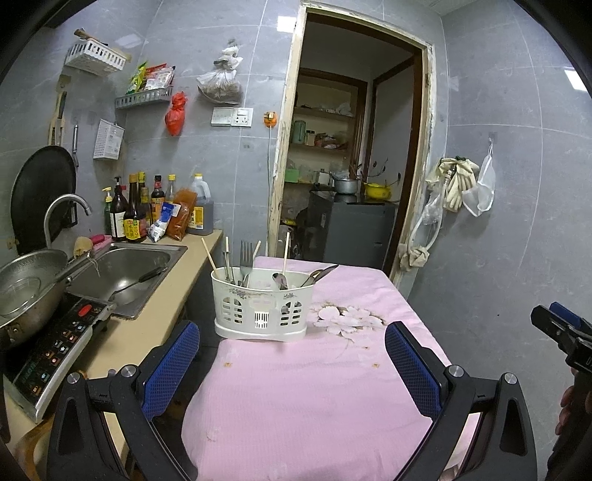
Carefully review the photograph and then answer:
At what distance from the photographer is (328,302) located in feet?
1.850

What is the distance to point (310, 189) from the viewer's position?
210.9cm

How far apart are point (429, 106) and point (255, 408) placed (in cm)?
135.0

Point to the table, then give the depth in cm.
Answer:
[315, 389], 32.2 cm

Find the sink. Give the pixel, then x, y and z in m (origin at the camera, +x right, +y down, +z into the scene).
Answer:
(126, 266), at (-0.624, 0.033, 0.692)

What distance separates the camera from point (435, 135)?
2.860ft

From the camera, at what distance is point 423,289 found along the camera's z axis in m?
1.092

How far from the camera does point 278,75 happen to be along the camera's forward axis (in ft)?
2.392

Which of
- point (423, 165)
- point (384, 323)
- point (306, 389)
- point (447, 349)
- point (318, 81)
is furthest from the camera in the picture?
point (318, 81)

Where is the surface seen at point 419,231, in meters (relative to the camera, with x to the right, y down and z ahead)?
(0.644, -0.135, 1.020)

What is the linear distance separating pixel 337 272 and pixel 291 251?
1.354 metres

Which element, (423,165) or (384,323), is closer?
(384,323)

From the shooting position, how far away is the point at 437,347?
1.388ft

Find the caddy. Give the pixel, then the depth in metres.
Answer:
(261, 303), 0.379 metres

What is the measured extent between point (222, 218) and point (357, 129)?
171.8 centimetres

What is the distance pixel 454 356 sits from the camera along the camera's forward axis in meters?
0.781

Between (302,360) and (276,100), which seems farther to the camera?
(276,100)

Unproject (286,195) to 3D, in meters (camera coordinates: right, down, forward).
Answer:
(-0.061, -0.614, 2.194)

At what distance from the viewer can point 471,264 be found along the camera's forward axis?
2.492 ft

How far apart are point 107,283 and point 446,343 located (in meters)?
1.458
